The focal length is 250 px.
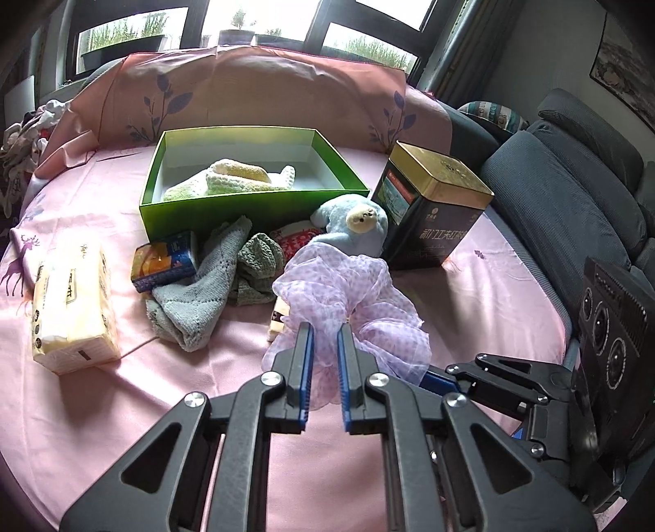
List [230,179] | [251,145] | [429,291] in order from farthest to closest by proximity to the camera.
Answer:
[251,145], [429,291], [230,179]

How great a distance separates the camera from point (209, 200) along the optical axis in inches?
8.76

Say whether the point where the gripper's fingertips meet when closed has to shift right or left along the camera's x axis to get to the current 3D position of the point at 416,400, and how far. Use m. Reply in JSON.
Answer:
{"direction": "right", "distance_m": 0.029}

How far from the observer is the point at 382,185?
302 millimetres

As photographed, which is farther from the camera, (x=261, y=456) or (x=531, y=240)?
(x=531, y=240)

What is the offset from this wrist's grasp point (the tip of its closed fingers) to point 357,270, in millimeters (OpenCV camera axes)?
(17, -33, 16)

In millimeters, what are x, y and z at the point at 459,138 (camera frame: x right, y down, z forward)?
(448, -442, 691)

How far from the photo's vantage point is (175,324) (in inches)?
6.88

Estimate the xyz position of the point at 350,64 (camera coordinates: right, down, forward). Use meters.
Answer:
(0.058, -0.539, 0.503)

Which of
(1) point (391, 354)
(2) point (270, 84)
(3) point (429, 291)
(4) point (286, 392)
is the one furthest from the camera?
(2) point (270, 84)

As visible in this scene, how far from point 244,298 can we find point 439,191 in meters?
0.221

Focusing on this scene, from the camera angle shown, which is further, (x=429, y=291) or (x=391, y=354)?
(x=429, y=291)

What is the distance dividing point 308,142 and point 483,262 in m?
0.404

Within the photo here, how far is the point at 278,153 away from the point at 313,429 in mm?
423

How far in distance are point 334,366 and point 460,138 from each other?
0.879 meters

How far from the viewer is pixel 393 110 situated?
560mm

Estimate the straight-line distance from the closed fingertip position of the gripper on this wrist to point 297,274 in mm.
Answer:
37

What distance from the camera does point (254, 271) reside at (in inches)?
9.00

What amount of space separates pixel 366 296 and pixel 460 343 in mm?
205

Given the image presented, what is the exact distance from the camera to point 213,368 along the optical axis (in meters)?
0.186

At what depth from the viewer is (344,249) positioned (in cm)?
23.2

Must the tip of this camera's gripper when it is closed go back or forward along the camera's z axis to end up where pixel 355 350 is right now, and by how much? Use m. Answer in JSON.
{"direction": "back", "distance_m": 0.032}

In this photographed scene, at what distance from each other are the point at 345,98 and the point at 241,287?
0.544m

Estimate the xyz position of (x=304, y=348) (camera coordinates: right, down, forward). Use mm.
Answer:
(-10, 32, 97)

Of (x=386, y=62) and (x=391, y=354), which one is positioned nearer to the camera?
(x=391, y=354)

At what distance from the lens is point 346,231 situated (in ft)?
0.761

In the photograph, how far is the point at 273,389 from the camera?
7.3 cm
